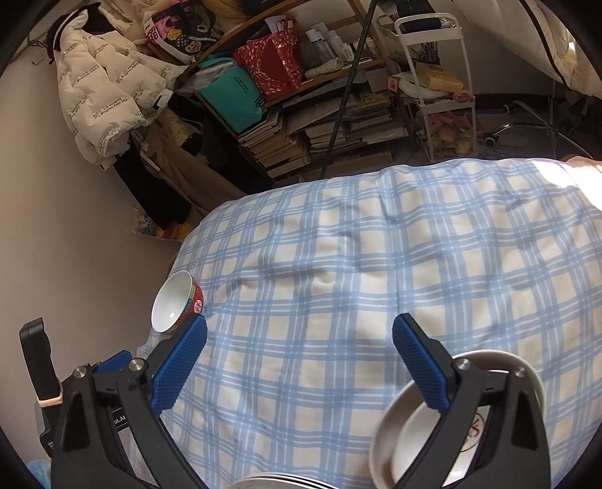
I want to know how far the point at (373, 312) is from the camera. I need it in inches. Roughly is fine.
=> 8 inches
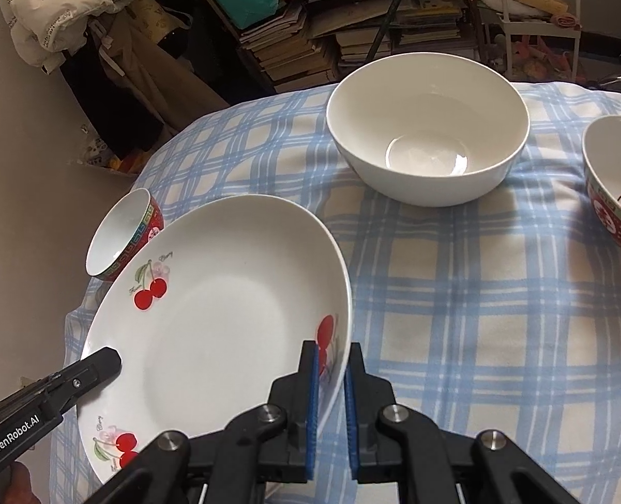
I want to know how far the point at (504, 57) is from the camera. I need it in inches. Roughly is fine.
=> 26 inches
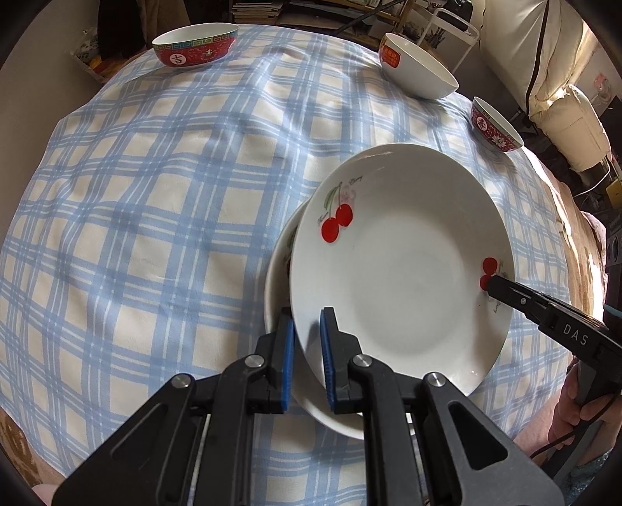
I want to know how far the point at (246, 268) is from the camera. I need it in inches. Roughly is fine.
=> 6 inches
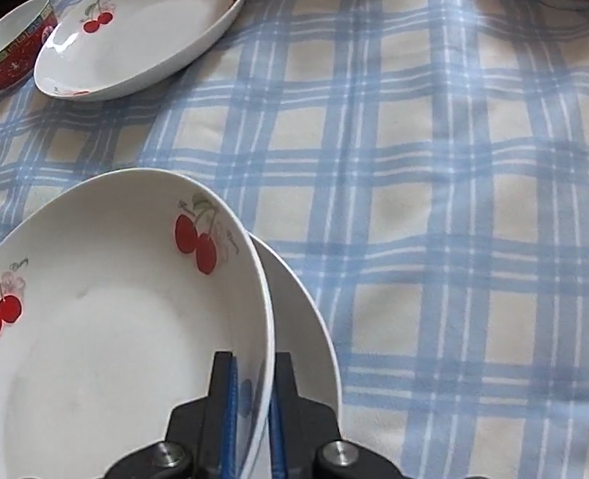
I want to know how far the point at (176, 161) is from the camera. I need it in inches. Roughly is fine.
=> 10 inches
